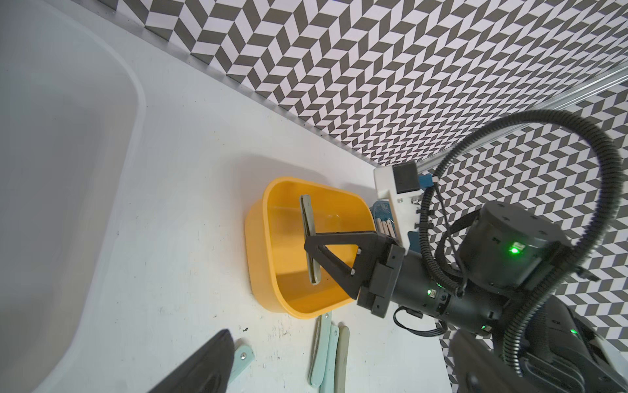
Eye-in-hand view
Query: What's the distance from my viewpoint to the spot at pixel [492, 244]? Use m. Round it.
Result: 0.18 meters
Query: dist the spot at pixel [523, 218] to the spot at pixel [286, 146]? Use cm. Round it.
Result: 35 centimeters
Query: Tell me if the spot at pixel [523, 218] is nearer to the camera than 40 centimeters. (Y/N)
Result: Y
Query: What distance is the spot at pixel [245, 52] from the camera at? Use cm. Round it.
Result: 34 centimeters
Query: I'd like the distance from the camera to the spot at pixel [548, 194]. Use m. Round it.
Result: 0.61 meters
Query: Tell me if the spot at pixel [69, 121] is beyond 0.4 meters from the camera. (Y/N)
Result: N
